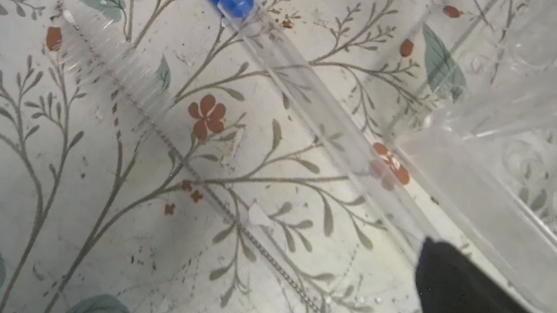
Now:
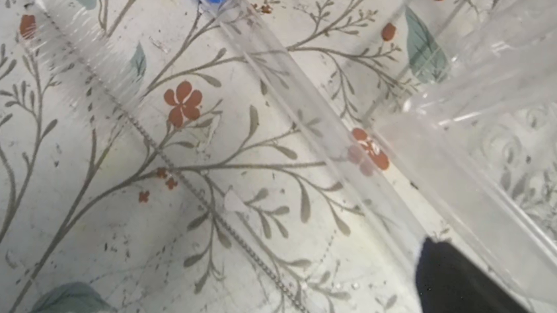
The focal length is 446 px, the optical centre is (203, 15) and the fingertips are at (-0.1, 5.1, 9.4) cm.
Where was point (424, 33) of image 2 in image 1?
[441, 49]
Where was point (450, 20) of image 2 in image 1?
[466, 36]
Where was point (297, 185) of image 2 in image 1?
[319, 199]
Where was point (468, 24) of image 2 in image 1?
[484, 41]
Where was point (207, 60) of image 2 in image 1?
[230, 74]
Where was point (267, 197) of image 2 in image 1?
[291, 211]
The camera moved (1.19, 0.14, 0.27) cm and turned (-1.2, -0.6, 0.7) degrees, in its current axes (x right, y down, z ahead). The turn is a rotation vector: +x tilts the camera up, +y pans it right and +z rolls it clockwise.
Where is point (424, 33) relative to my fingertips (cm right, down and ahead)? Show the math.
Match in image 1: (441, 49)
Lens distortion: small
Corrected for the turn = (441, 49) rotated by (1.2, 0.6, -0.7) degrees = (447, 37)
Shift in x = 447 - 424 = 23 px
Pixels from centre = 447 - 203 = 244 px
Depth = (focal length × move right - pixels from centre × move ahead) / shift = (446 × 1.19 - 244 × 0.27) / 23 = (530.74 - 65.88) / 23 = 464.86 / 23 = 20.2 cm
Right of the camera = (x - centre x) × depth / focal length = (424 - 203) × 20.2 / 446 = 10.0 cm
Down from the camera = (y - centre y) × depth / focal length = (33 - 15) × 20.2 / 446 = 0.8 cm
Offset = (right, down, depth) - fingertips = (10.0, 0.8, 20.2) - (-0.1, 5.1, 9.4) = (10.1, -4.3, 10.8) cm
Between the fingers? no
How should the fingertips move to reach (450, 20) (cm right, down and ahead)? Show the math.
Match in image 1: (466, 36)
Lens distortion: small
Corrected for the turn = (466, 36) rotated by (1.2, 0.6, -0.7) degrees = (472, 23)
Shift in x = 472 - 450 = 22 px
Pixels from centre = 472 - 203 = 269 px
Depth = (focal length × move right - pixels from centre × move ahead) / shift = (446 × 1.19 - 269 × 0.27) / 22 = (530.74 - 72.63) / 22 = 458.11 / 22 = 20.8 cm
Right of the camera = (x - centre x) × depth / focal length = (450 - 203) × 20.8 / 446 = 11.5 cm
Down from the camera = (y - centre y) × depth / focal length = (20 - 15) × 20.8 / 446 = 0.2 cm
Offset = (right, down, depth) - fingertips = (11.5, 0.2, 20.8) - (-0.1, 5.1, 9.4) = (11.6, -4.9, 11.4) cm
Between the fingers? no
